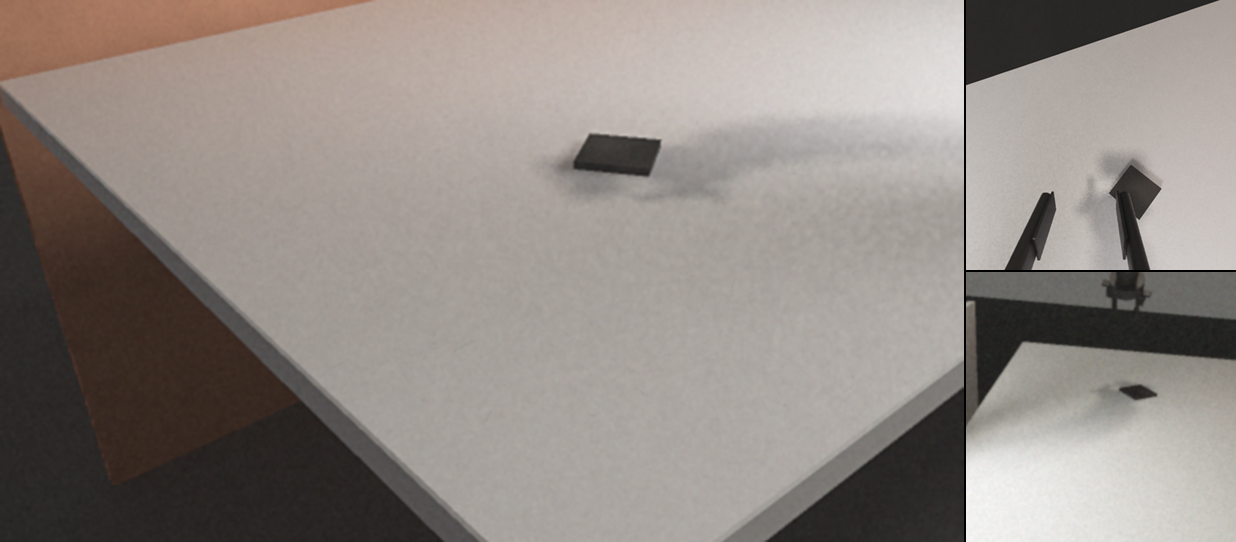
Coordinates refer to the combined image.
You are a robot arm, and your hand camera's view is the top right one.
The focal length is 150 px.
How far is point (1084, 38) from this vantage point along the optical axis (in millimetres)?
1262

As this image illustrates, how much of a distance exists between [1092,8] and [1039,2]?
0.554 m

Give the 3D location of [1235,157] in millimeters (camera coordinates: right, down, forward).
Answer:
(247, 42, 287)

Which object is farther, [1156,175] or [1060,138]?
[1060,138]

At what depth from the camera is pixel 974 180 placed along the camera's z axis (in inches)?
12.74

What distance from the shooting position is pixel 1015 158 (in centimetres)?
32.9

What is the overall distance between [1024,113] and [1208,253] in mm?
443

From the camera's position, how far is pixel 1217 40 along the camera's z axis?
36.8 cm

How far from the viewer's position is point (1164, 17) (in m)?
1.238

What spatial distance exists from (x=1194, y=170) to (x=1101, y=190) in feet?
0.579

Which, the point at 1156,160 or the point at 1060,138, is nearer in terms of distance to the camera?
the point at 1156,160

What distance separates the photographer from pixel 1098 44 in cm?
40.2

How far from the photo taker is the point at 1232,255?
0.244m

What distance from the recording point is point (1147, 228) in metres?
0.266

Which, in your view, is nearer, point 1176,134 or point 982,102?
point 1176,134

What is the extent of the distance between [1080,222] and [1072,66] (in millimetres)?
354

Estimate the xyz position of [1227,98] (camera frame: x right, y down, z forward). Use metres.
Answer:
(0.261, -0.074, 0.322)
